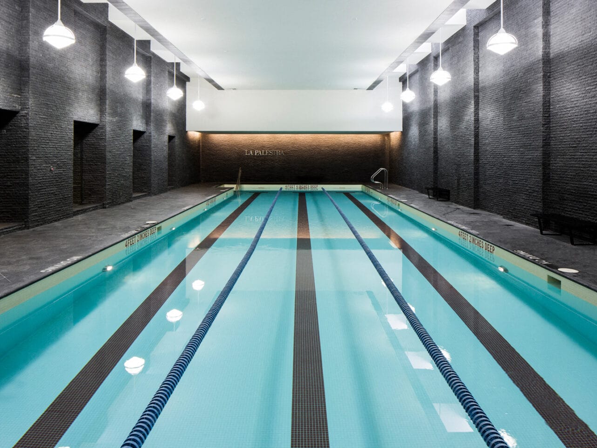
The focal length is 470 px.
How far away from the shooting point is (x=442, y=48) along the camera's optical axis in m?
11.3

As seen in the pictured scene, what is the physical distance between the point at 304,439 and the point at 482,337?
1.84 meters

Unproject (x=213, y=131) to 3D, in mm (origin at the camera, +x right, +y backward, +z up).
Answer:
(-2889, -16030, 3162)

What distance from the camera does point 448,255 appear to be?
6174mm

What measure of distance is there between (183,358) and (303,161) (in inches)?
608

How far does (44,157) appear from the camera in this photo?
23.6ft

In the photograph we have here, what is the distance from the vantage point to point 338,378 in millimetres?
2827

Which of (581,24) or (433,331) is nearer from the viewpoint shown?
(433,331)

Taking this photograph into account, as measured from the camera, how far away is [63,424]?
231 centimetres

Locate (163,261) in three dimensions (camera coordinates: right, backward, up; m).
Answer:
(-1.67, -5.84, -0.47)

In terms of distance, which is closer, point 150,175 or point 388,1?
point 388,1

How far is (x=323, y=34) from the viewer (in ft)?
27.4

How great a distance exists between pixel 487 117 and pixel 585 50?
3.02 metres

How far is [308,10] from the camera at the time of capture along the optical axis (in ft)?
22.9

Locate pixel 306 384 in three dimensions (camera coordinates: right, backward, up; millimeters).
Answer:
(49, -2751, -943)

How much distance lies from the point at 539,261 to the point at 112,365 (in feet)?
13.5

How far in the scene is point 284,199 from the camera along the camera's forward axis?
13.3m

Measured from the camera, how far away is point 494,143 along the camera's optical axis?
8672 millimetres

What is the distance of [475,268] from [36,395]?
15.0ft

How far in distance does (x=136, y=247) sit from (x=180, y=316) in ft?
9.09

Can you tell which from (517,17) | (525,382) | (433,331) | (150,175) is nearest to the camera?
(525,382)

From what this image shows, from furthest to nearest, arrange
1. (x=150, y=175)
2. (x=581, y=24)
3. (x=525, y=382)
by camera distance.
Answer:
(x=150, y=175)
(x=581, y=24)
(x=525, y=382)
